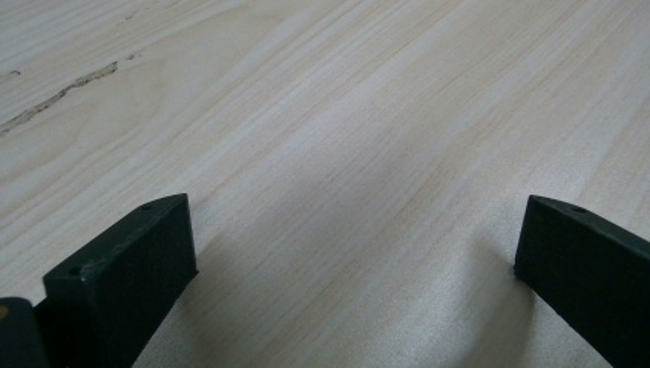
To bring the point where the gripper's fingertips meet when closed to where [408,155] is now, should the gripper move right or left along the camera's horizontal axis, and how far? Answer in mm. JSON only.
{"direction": "right", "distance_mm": 19}

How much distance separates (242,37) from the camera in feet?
0.462

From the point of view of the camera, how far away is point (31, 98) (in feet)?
0.412

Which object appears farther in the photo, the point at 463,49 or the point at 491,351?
the point at 463,49

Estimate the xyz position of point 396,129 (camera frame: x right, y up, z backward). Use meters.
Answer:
(0.026, 0.020, -0.120)

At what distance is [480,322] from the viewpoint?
0.301 feet

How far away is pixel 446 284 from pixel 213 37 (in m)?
0.131

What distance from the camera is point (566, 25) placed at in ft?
0.477

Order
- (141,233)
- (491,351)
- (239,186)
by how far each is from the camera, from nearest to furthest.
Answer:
(141,233), (491,351), (239,186)

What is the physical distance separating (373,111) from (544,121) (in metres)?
0.063

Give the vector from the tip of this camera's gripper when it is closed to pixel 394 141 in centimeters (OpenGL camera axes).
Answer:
(1.5, 2.2, -0.4)

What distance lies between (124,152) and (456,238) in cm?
11.4

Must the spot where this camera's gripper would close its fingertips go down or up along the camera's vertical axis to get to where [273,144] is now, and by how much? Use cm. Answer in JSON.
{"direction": "up", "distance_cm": 2.1}

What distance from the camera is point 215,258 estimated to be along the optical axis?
0.099m

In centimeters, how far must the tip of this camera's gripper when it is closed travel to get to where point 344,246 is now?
1.7

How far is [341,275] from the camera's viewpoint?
0.097 meters

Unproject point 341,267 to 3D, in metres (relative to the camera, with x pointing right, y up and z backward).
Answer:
(0.005, -0.024, -0.098)

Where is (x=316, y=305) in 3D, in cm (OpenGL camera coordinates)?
(-0.2, -3.4, -9.3)

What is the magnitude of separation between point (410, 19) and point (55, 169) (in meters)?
0.150

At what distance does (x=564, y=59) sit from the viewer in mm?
136

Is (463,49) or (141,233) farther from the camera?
(463,49)

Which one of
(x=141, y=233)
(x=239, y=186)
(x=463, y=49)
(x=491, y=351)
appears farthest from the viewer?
(x=463, y=49)

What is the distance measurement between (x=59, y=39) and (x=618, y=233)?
0.199 meters

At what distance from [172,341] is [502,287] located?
0.093 metres

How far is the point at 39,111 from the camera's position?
0.404 ft

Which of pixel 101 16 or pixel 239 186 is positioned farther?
pixel 101 16

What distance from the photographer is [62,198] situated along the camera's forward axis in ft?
0.352
